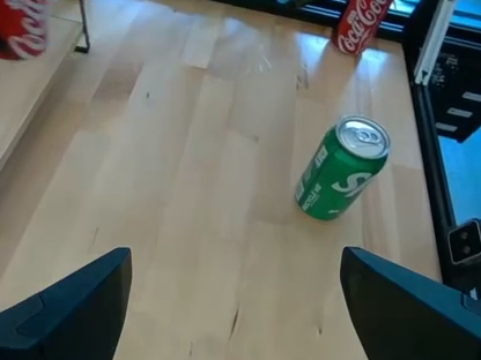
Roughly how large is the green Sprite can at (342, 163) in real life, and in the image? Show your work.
Actual size: about 12.6 cm
Opposite edges: (303, 210), (377, 123)
Size in pixels = sqrt((377 - 303)^2 + (210 - 123)^2) = 114 px
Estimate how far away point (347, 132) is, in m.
0.364
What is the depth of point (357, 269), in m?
0.094
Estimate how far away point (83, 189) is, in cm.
43.8
